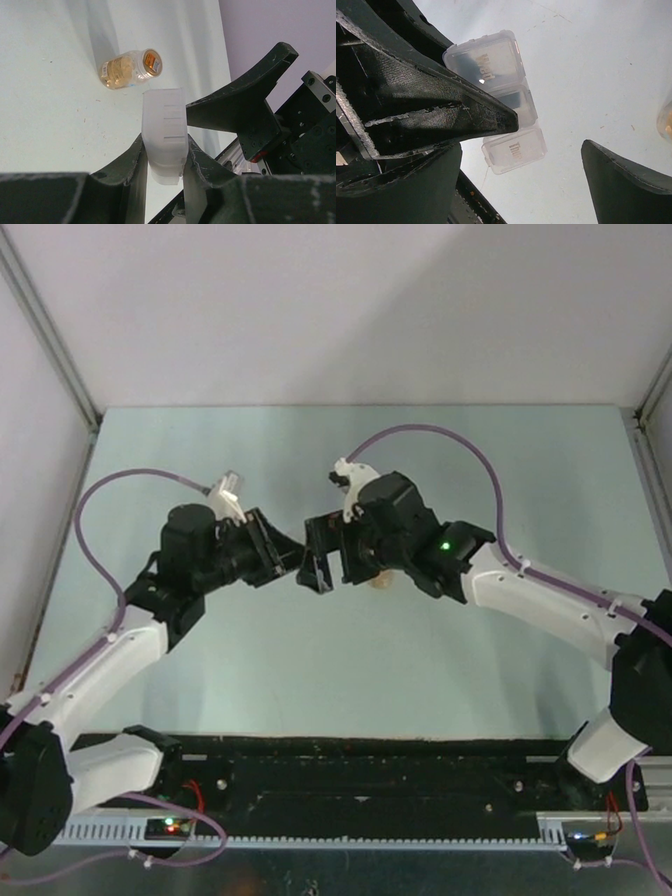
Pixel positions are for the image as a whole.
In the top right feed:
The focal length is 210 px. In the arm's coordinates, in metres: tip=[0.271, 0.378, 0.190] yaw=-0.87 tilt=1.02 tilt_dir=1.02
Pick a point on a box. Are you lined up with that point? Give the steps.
Box: at (508, 96)
Going straight down, the gripper lands at: (521, 144)
Gap right in the picture ≈ 0.006 m, ignoring height (the point only appears left of the landing spot because of the viewpoint)
Gap up in the picture ≈ 0.029 m
Picture right, in the arm's axes = (cos(yaw), sin(yaw)) = (cos(-0.87), sin(-0.87)) = (0.645, -0.764)
Picture up, in the arm's axes = (-sin(yaw), cos(yaw)) = (0.764, 0.645)
Move = gap right × picture right + gap up × picture up = 0.006 × (0.645, -0.764) + 0.029 × (0.764, 0.645) = (0.026, 0.014) m
New position = tip + move = (0.271, 0.378) + (0.026, 0.014) = (0.297, 0.392) m
Distance to move = √(0.026² + 0.014²) = 0.030 m
Lined up (within 0.02 m)? 0.030 ≥ 0.02, so no
